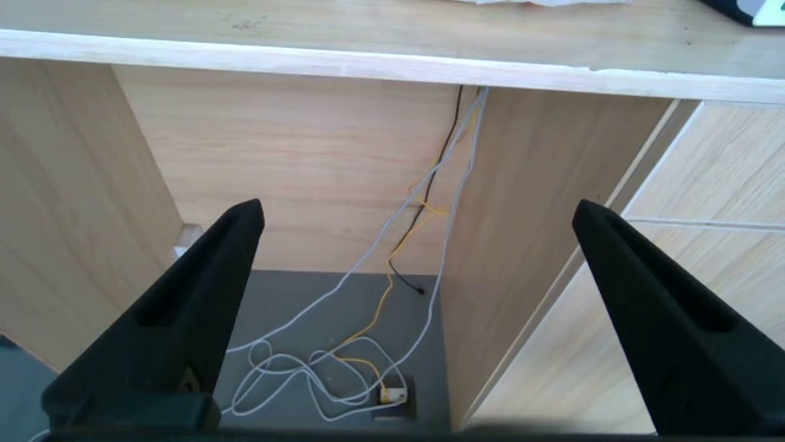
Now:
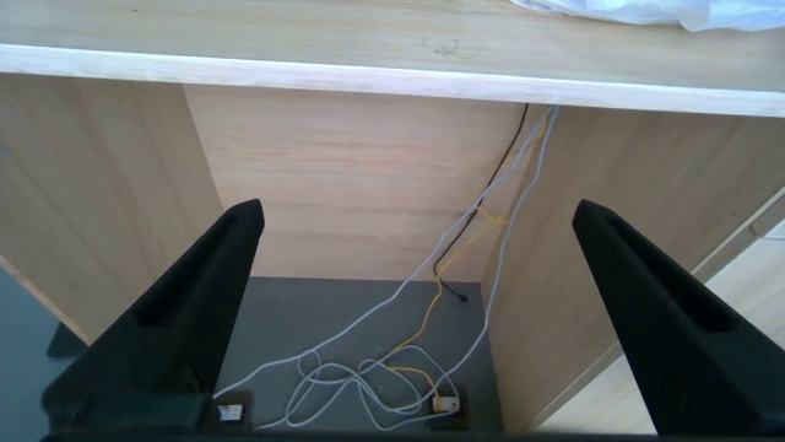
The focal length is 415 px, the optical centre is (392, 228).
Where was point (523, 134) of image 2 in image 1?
[460, 124]
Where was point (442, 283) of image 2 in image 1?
[396, 275]
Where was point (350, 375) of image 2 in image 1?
[299, 365]
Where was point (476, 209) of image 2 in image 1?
[422, 201]
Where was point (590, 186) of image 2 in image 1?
[510, 173]
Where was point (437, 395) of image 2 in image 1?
[383, 386]
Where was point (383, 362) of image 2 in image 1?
[333, 353]
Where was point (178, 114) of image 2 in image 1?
[111, 102]
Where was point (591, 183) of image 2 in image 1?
[511, 171]
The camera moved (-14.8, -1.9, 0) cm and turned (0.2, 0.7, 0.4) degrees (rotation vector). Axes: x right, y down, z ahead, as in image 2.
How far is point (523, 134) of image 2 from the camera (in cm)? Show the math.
Same point in image 1: (460, 124)
Lens distortion: small
With the camera's turn undone = (460, 124) rotated by (-0.2, -0.7, -0.4) degrees = (454, 125)
Disparity in x = 454 - 523 = -69 px
Pixels from centre = 454 - 392 = 62 px
Depth = (focal length × move right - pixels from centre × move ahead) / disparity = (415 × (-14.8) - 62 × 0) / (-69) = (-6142 - 0) / (-69) = -6142 / (-69) = 89.0 cm
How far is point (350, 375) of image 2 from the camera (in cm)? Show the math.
Same point in image 1: (299, 365)
Lens distortion: small
With the camera's turn undone = (299, 365) rotated by (-0.2, -0.7, -0.4) degrees = (295, 368)
Disparity in x = 295 - 350 = -55 px
Pixels from centre = 295 - 392 = -97 px
Depth = (focal length × move right - pixels from centre × move ahead) / disparity = (415 × (-14.8) - (-97) × 0) / (-55) = (-6142 - 0) / (-55) = -6142 / (-55) = 111.7 cm
